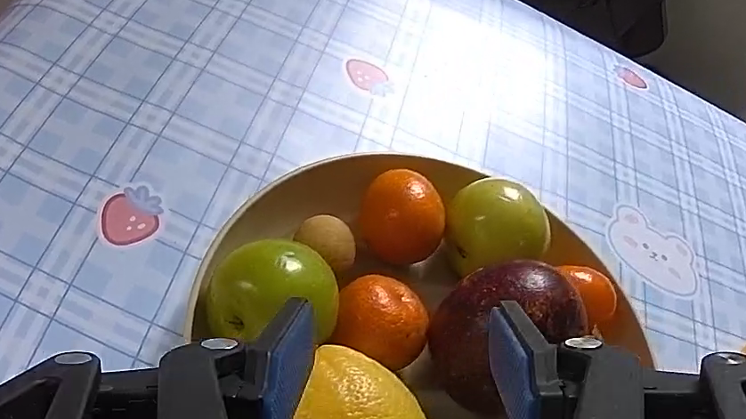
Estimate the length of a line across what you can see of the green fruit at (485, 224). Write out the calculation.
Physical span: about 4.4 cm
Edges: (446, 233), (544, 211)
Span in the image = sqrt((544 - 446)^2 + (233 - 211)^2) = 100 px
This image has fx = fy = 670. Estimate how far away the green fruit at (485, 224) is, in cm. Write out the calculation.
Distance = focal length * physical span / span in the image = 670 * 4.4 / 100 = 29.5 cm
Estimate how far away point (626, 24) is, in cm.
109.3
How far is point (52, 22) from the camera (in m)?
0.306
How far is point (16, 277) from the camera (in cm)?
22.1
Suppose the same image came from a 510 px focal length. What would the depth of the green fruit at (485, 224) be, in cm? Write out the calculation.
Distance = focal length * physical span / span in the image = 510 * 4.4 / 100 = 22.4 cm
